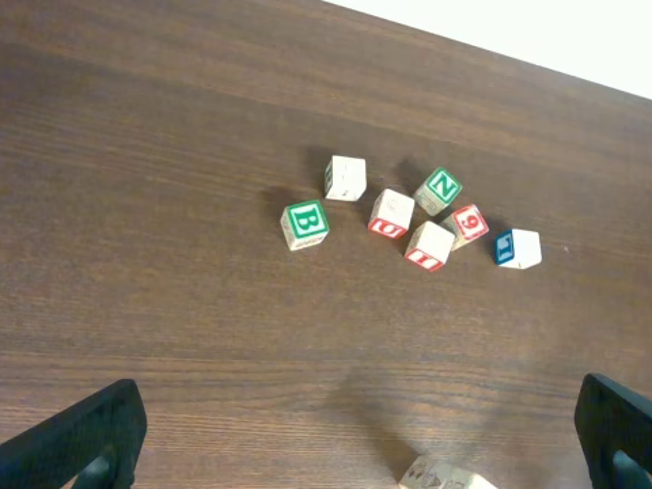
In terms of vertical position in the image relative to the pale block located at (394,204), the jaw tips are further down.
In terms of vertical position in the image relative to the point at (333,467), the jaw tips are further up.
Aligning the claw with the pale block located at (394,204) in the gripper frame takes 2.8cm right and 6.8cm down.
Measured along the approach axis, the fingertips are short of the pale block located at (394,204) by 29.9cm.
